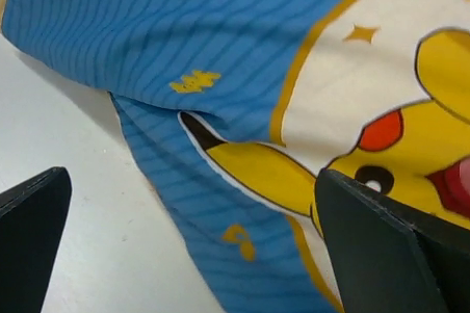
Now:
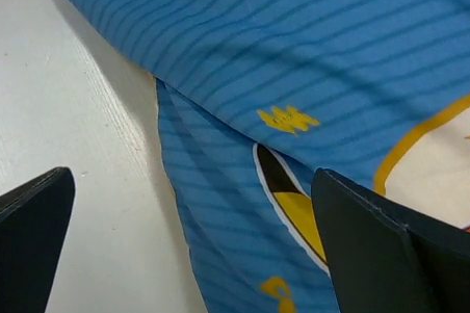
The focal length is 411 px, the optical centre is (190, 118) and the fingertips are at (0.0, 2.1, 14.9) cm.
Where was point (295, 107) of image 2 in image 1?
[199, 69]
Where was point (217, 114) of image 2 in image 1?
[143, 99]
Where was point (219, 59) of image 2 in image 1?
[134, 54]
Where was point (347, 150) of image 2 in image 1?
[249, 89]
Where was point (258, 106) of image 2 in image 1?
[170, 79]
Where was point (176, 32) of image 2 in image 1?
[96, 45]
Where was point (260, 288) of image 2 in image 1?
[223, 239]
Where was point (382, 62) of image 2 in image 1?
[254, 4]
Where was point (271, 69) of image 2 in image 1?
[173, 45]
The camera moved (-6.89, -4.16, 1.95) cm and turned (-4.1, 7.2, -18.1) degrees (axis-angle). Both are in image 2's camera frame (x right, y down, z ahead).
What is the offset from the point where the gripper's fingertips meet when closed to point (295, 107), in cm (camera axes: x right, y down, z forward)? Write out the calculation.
Match in image 1: (199, 69)
Lens distortion: small
Corrected for the turn = (199, 69) rotated by (4.1, -7.2, 18.1) degrees = (168, 36)
Disparity in x = 168 - 295 = -127 px
Pixels from centre = 168 - 190 = -22 px
Depth = (focal length · move right - pixels from centre · move ahead) / disparity = (411 · (-6.89) - (-22) · 1.95) / (-127) = (-2831.79 - (-42.9)) / (-127) = -2788.89 / (-127) = 22.0 cm
Right of the camera = (x - centre x) · depth / focal length = (295 - 190) · 22.0 / 411 = 5.6 cm
Down from the camera = (y - centre y) · depth / focal length = (107 - 118) · 22.0 / 411 = -0.6 cm
From the fingertips = (right, down, depth) - fingertips = (5.6, -0.6, 22.0) - (0.0, 2.1, 14.9) = (5.6, -2.7, 7.1) cm
Between the fingers? no
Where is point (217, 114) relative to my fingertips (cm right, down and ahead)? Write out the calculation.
Match in image 1: (143, 99)
Lens distortion: small
Corrected for the turn = (143, 99) rotated by (4.1, -7.2, 18.1) degrees = (103, 47)
Disparity in x = 103 - 217 = -114 px
Pixels from centre = 103 - 190 = -87 px
Depth = (focal length · move right - pixels from centre · move ahead) / disparity = (411 · (-6.89) - (-87) · 1.95) / (-114) = (-2831.79 - (-169.65)) / (-114) = -2662.14 / (-114) = 23.4 cm
Right of the camera = (x - centre x) · depth / focal length = (217 - 190) · 23.4 / 411 = 1.5 cm
Down from the camera = (y - centre y) · depth / focal length = (114 - 118) · 23.4 / 411 = -0.2 cm
From the fingertips = (right, down, depth) - fingertips = (1.5, -0.2, 23.4) - (0.0, 2.1, 14.9) = (1.5, -2.3, 8.5) cm
Between the fingers? no
